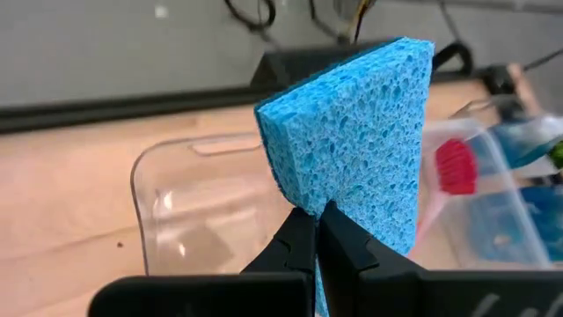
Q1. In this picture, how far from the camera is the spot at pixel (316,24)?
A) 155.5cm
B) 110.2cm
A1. A

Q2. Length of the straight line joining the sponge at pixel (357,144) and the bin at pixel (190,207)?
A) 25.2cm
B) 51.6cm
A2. A

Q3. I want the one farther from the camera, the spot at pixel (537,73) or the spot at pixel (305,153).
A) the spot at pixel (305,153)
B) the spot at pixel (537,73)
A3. B

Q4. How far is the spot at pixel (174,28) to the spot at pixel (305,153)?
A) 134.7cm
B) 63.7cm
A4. A

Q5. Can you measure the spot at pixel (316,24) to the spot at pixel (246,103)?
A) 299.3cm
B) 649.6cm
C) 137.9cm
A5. C

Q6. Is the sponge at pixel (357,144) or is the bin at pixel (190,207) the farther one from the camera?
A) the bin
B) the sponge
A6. A

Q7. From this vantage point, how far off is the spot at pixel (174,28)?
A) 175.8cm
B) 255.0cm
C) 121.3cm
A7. C

